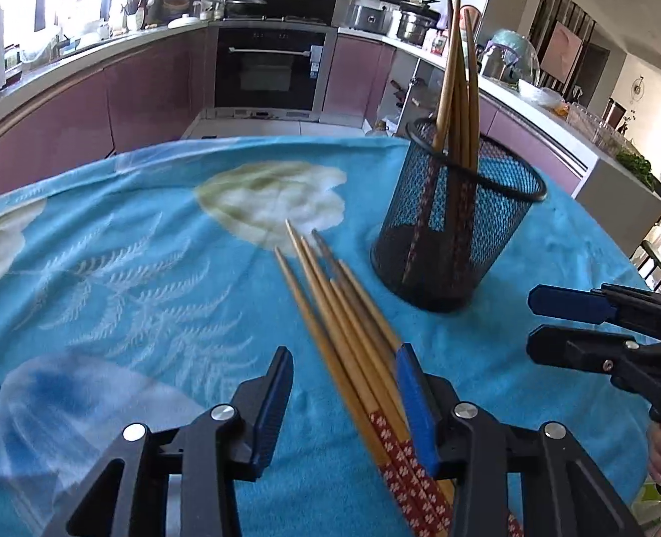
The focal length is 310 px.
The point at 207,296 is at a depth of 17.1 centimeters.
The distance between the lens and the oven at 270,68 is 185.8 centimeters.
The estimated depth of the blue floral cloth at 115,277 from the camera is 16.3 centimeters.
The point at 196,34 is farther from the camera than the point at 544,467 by 136.9 centimeters.
